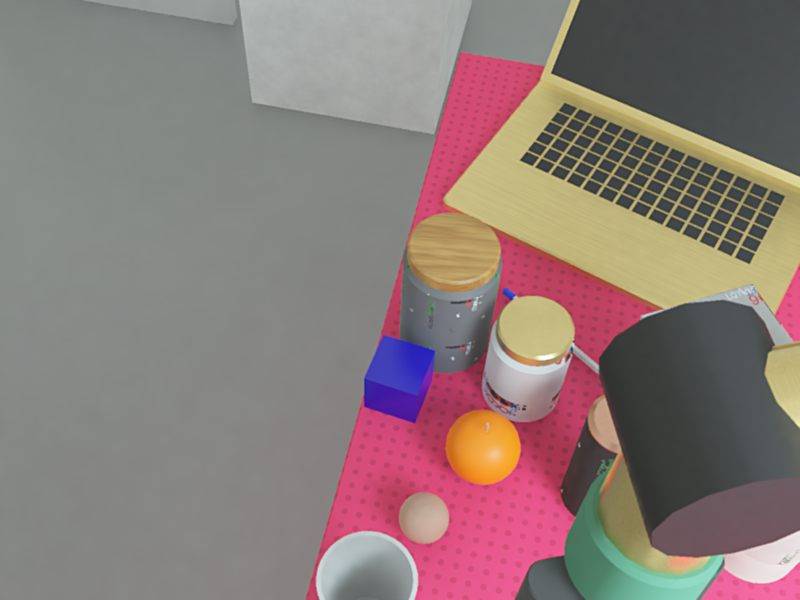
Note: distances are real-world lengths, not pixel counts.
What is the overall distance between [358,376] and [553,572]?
46.87 inches

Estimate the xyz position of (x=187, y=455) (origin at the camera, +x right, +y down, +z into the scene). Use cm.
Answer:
(-34.9, 25.6, 156.5)

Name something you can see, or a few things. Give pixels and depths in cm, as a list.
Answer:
- laptop [656, 150]: 105.3 cm
- jar [450, 289]: 78.3 cm

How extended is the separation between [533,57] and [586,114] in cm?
116.1

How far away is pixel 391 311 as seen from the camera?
3.046 feet

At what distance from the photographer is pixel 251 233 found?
185.1 cm

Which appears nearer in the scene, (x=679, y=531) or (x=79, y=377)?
(x=679, y=531)

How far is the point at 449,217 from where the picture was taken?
2.681ft

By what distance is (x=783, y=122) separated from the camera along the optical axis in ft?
3.341

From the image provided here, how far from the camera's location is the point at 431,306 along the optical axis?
0.802 metres

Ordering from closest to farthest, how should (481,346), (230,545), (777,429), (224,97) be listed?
(777,429)
(481,346)
(230,545)
(224,97)

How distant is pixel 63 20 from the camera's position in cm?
222.0

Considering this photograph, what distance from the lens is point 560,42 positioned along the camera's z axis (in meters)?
1.101

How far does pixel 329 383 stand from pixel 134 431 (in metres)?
0.336

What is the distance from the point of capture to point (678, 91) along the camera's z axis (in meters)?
1.057

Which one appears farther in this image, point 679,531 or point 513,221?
point 513,221

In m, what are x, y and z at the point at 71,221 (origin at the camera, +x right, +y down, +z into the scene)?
(-0.641, -0.153, 1.857)

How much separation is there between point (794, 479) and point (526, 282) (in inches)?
23.60
